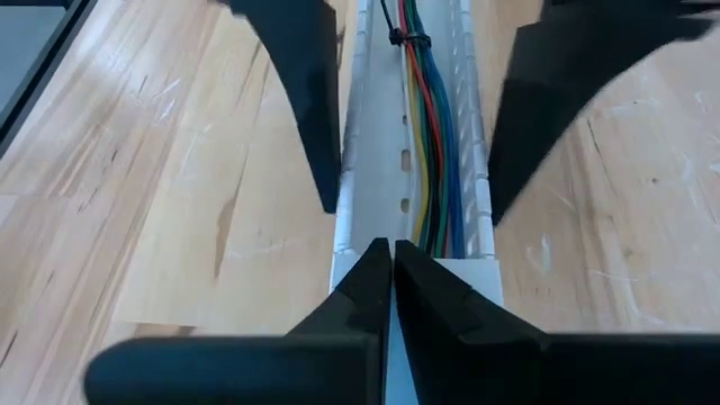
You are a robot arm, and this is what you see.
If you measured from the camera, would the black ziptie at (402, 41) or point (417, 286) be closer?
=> Point (417, 286) is the nearer one.
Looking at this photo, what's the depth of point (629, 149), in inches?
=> Looks like 6.5 inches.
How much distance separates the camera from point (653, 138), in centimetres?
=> 16.7 centimetres or so.
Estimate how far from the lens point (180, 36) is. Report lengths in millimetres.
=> Roughly 213 millimetres from the viewpoint.
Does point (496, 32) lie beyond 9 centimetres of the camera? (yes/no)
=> Yes.
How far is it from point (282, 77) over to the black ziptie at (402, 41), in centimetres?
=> Around 7.9 centimetres.
